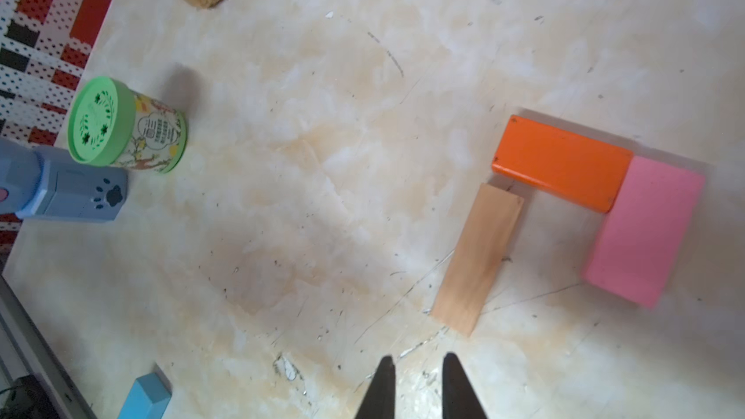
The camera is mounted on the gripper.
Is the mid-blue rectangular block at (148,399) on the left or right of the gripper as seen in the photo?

left

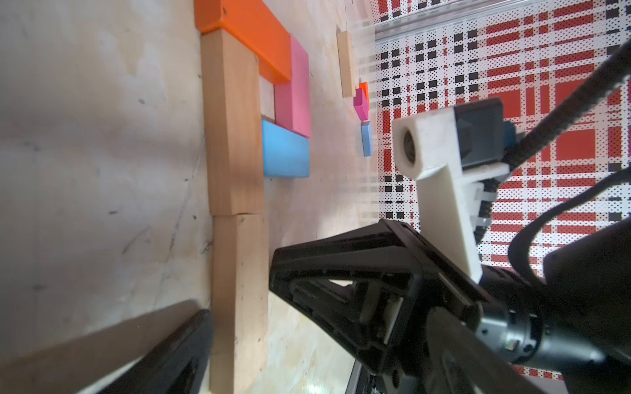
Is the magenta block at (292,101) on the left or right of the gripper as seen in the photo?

left

